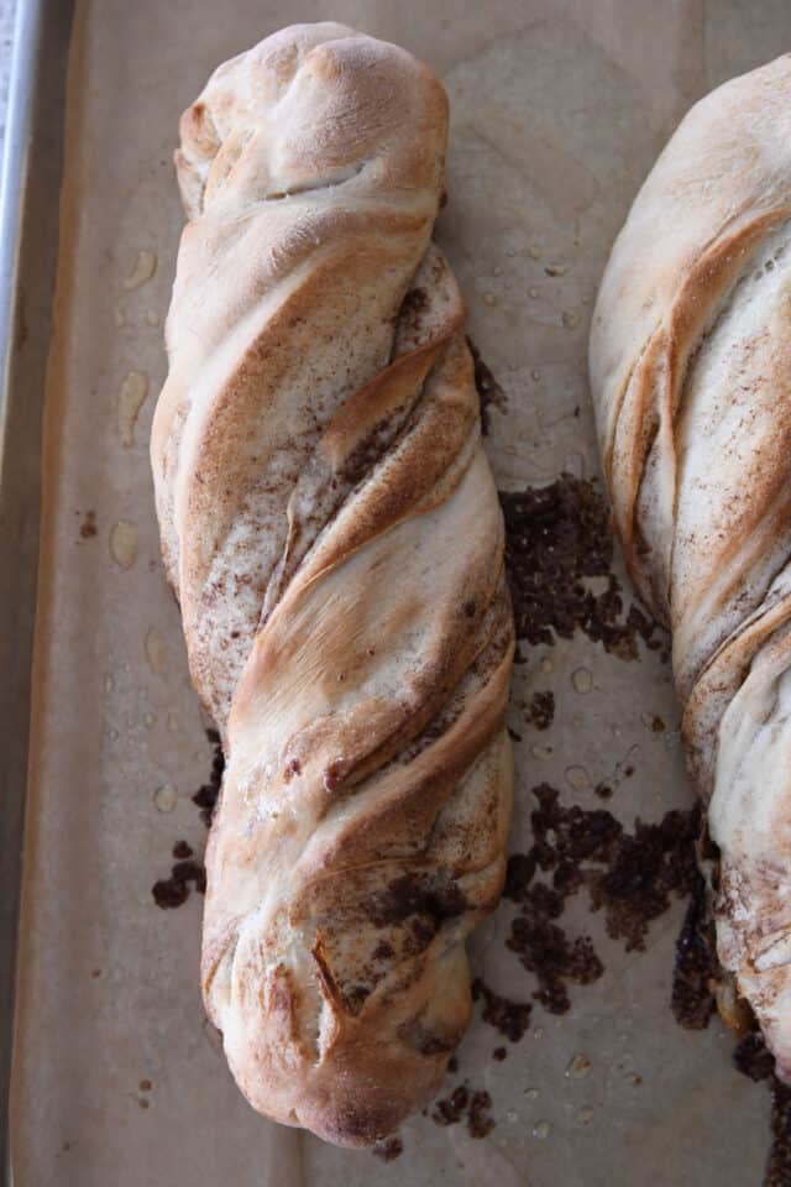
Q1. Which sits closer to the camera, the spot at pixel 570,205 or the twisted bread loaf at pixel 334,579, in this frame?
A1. the twisted bread loaf at pixel 334,579

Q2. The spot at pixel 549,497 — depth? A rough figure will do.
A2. roughly 0.47 metres

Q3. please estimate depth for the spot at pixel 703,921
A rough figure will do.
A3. roughly 0.45 metres

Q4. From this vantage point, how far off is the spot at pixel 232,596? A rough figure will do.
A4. roughly 0.42 metres

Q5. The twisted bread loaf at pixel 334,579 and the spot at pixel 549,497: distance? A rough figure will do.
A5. roughly 0.09 metres

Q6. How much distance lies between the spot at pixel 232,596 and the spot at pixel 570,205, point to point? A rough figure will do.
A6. roughly 0.17 metres

